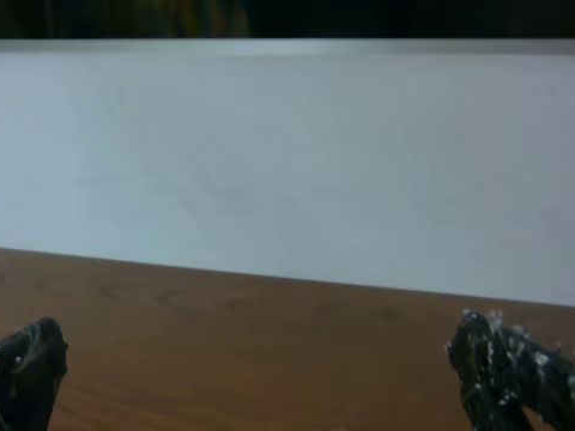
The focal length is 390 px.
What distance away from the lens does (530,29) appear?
57.2 cm

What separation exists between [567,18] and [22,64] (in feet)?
2.65

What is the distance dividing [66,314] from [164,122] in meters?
0.31

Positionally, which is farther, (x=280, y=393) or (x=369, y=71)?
(x=369, y=71)

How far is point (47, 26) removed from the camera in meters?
0.60

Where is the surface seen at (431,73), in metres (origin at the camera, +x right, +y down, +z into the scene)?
(0.196, -0.195, 0.551)

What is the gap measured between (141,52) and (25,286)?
398 mm

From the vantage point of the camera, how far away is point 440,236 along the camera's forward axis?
2.009ft

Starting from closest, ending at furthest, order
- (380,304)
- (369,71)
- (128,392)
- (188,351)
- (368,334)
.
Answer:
(128,392), (188,351), (368,334), (369,71), (380,304)

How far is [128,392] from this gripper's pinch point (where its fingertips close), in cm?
35.6

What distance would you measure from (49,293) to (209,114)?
14.06 inches

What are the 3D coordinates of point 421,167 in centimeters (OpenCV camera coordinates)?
(19.2, -7.0, 58.3)

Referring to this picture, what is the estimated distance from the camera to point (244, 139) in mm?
583

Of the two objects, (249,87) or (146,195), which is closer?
(249,87)

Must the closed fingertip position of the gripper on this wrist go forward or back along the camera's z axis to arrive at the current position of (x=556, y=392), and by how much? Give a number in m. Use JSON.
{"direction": "back", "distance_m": 0.027}

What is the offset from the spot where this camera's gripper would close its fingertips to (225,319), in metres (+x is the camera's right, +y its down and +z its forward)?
(-0.075, 0.106, 0.426)

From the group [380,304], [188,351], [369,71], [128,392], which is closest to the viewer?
[128,392]

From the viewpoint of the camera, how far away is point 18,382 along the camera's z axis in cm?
7.5

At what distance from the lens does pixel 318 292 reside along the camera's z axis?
0.61 m

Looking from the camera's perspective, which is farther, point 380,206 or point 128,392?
point 380,206

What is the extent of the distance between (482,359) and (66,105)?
2.213ft

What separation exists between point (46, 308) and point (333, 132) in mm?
475

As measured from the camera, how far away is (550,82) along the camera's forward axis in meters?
0.55

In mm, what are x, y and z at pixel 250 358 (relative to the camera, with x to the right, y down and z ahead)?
(-43, 166, 449)

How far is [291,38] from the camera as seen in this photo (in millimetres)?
587

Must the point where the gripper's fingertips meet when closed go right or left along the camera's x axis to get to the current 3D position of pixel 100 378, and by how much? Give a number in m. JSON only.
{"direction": "left", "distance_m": 0.189}

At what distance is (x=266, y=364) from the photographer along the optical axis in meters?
0.44
